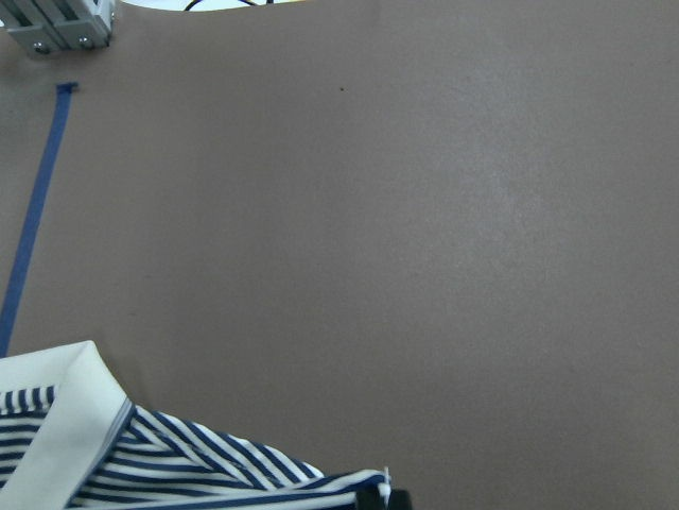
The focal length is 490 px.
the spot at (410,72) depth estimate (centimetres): 30.1
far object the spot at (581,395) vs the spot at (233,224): spot at (233,224)
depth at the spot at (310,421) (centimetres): 22.9
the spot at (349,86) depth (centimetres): 30.2
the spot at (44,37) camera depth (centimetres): 32.6
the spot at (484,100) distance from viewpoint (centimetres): 28.8
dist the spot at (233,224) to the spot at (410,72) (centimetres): 14.2
